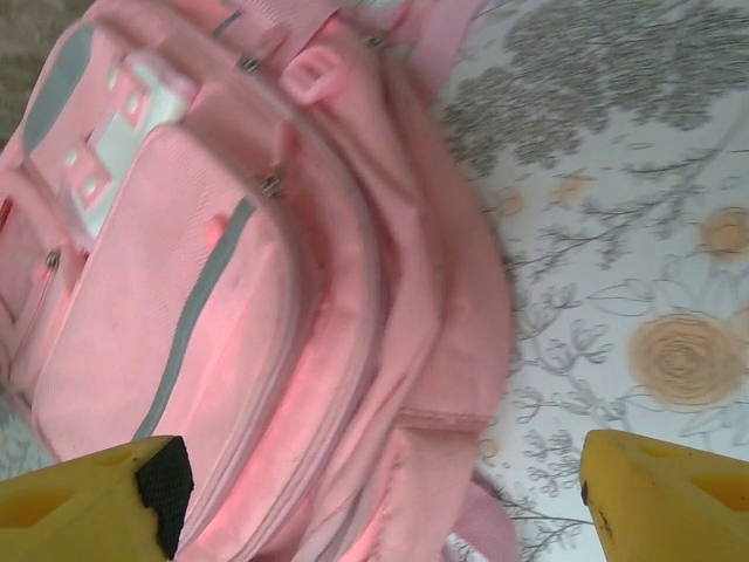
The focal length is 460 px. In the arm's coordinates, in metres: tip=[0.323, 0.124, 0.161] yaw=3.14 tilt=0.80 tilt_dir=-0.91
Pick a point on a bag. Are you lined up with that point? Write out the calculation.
Bag: at (258, 305)
Spot straight below the gripper: (547, 396)
Gap right in the picture ≈ -0.090 m
Gap up in the picture ≈ 0.042 m
Picture right, in the arm's axes = (cos(yaw), sin(yaw)) = (cos(3.14), sin(3.14)) = (-1.000, 0.002)
Picture up, in the arm's axes = (-sin(yaw), cos(yaw)) = (-0.002, -1.000)
Move = gap right × picture right + gap up × picture up = -0.090 × (-1.000, 0.002) + 0.042 × (-0.002, -1.000) = (0.090, -0.042) m
Goal = tip + move = (0.323, 0.124) + (0.090, -0.042) = (0.413, 0.082) m
Length of the move = √(0.090² + (-0.042)²) = 0.099 m
Lined up (within 0.02 m)? 0.099 ≥ 0.02, so no
